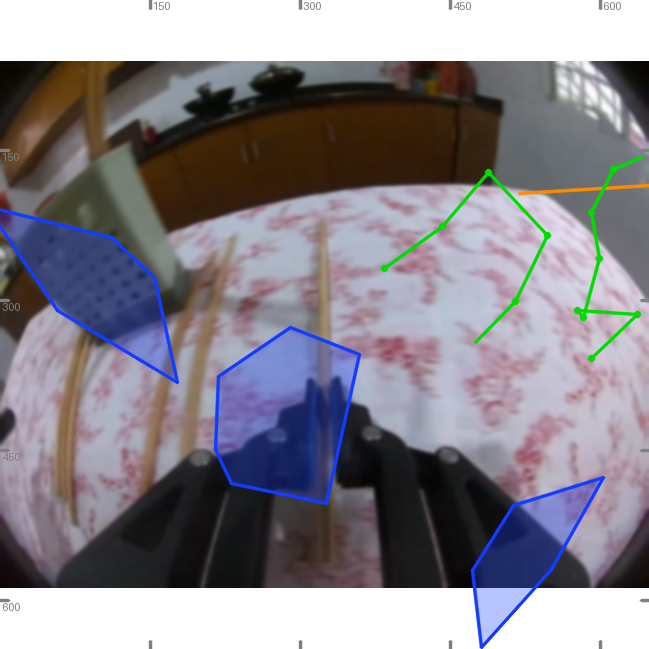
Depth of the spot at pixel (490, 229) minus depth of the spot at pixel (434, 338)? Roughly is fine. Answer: That's about 73mm.
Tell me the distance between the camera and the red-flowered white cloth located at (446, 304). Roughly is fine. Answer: It's roughly 160mm from the lens.
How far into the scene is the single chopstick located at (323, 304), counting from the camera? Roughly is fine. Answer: It's roughly 172mm from the lens.
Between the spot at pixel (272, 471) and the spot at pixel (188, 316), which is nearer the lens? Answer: The spot at pixel (272, 471) sits closer.
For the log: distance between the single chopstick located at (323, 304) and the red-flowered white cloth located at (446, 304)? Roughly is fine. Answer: About 87mm, straight-line.
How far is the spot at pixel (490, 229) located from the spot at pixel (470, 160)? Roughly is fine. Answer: Roughly 1504mm.
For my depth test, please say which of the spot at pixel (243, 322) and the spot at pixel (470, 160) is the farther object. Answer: The spot at pixel (470, 160) is farther.
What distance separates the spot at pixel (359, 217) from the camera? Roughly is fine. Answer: Estimated at 243mm.
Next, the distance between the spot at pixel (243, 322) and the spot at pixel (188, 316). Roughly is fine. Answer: roughly 54mm
